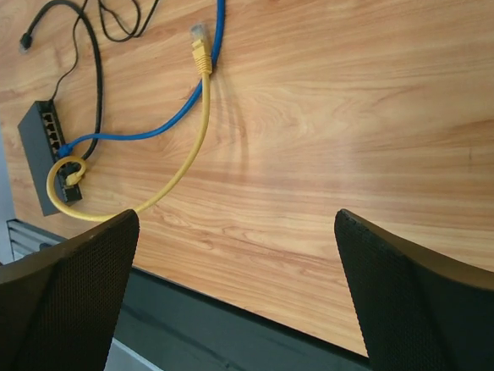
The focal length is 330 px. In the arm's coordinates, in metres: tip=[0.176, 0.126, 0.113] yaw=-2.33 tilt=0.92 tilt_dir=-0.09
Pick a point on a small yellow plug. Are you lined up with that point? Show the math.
Small yellow plug: pixel (200, 42)
Where the gripper would land if it went straight down: (332, 179)
Offset right in the image ≈ -0.111 m
Offset up in the image ≈ 0.101 m
Image right, in the arm's axes = (cos(yaw), sin(yaw)) = (cos(-2.33), sin(-2.33)) = (-0.688, -0.725)
Image up, in the arm's axes = (-sin(yaw), cos(yaw)) = (0.725, -0.688)
Move = offset right × image right + offset up × image up = -0.111 × (-0.688, -0.725) + 0.101 × (0.725, -0.688) = (0.150, 0.011) m
New position = tip + move = (0.176, 0.126) + (0.150, 0.011) = (0.326, 0.137) m
Length of the move = √(0.150² + 0.011²) = 0.150 m
Lined up (within 0.02 m)? 0.150 ≥ 0.02, so no
